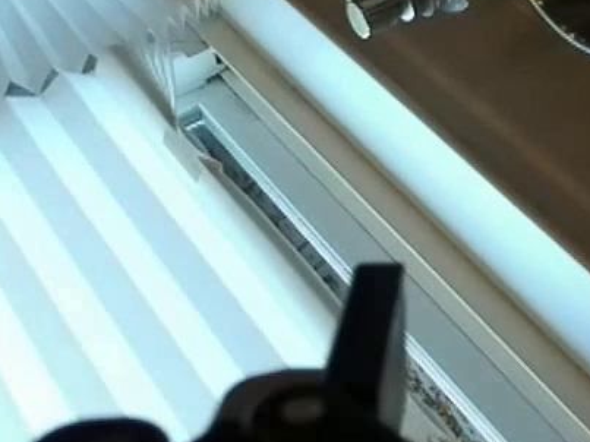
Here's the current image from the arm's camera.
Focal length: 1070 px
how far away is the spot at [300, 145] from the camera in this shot 1.001 meters.
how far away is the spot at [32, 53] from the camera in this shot 1.053 meters.
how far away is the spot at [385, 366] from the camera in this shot 0.130 meters.
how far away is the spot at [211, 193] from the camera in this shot 0.914 meters.
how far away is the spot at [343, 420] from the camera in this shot 0.116 meters.
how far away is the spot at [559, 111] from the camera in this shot 0.822 meters.
